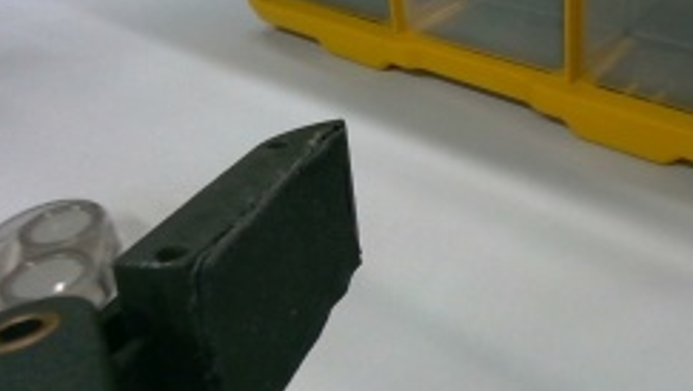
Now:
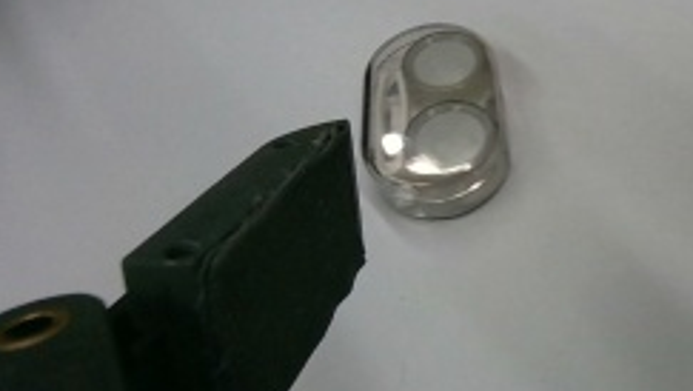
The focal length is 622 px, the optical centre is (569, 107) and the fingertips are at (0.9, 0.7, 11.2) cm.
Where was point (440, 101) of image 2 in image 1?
[46, 253]
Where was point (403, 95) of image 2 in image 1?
[15, 255]
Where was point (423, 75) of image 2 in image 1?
[38, 237]
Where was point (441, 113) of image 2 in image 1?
[44, 262]
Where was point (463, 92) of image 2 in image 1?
[71, 244]
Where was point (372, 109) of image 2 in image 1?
out of view
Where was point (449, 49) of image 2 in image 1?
[68, 216]
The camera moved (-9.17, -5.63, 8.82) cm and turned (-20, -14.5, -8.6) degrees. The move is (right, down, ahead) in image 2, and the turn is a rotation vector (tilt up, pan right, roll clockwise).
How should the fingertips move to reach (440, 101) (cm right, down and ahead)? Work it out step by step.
Same point in image 1: (46, 253)
Lens distortion: small
Corrected for the turn = (46, 253) rotated by (20, 14.5, 8.6) degrees = (273, -30)
Parallax in x = 273 - 440 = -167 px
Pixels from centre = 273 - 569 = -296 px
Depth = (focal length · move right - pixels from centre · move ahead) / parallax = (622 · (-9.17) - (-296) · 8.82) / (-167) = (-5703.74 - (-2610.72)) / (-167) = -3093.02 / (-167) = 18.5 cm
Right of the camera = (x - centre x) · depth / focal length = (440 - 569) · 18.5 / 622 = -3.8 cm
Down from the camera = (y - centre y) · depth / focal length = (101 - 107) · 18.5 / 622 = -0.2 cm
From the fingertips = (right, down, depth) - fingertips = (-3.8, -0.2, 18.5) - (0.9, 0.7, 11.2) = (-4.7, -0.9, 7.3) cm
If I closed now, would that point be between the fingertips? no
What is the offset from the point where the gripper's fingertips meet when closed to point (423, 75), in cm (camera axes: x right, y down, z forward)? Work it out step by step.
Same point in image 1: (38, 237)
Lens distortion: small
Corrected for the turn = (38, 237) rotated by (20, 14.5, 8.6) degrees = (267, -45)
Parallax in x = 267 - 423 = -156 px
Pixels from centre = 267 - 569 = -302 px
Depth = (focal length · move right - pixels from centre · move ahead) / parallax = (622 · (-9.17) - (-302) · 8.82) / (-156) = (-5703.74 - (-2663.64)) / (-156) = -3040.1 / (-156) = 19.5 cm
Right of the camera = (x - centre x) · depth / focal length = (423 - 569) · 19.5 / 622 = -4.6 cm
Down from the camera = (y - centre y) · depth / focal length = (75 - 107) · 19.5 / 622 = -1.0 cm
From the fingertips = (right, down, depth) - fingertips = (-4.6, -1.0, 19.5) - (0.9, 0.7, 11.2) = (-5.5, -1.7, 8.3) cm
If I closed now, would that point be between the fingertips? no
